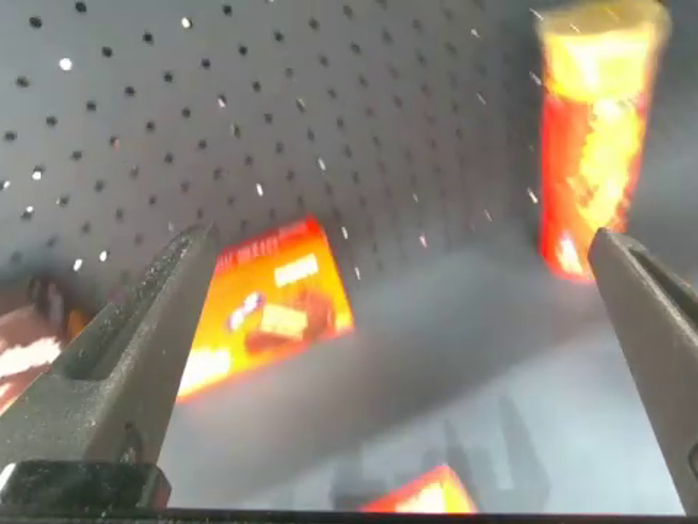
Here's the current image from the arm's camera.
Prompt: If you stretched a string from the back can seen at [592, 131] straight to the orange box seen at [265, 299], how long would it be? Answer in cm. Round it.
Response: 27 centimeters

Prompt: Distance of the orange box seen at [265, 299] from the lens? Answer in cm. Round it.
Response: 38 centimeters

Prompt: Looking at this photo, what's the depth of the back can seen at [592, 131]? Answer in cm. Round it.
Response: 32 centimeters

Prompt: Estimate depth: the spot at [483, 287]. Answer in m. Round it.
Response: 0.43 meters

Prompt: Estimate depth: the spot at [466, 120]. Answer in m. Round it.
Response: 0.40 meters

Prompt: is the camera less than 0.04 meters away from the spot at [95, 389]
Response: no

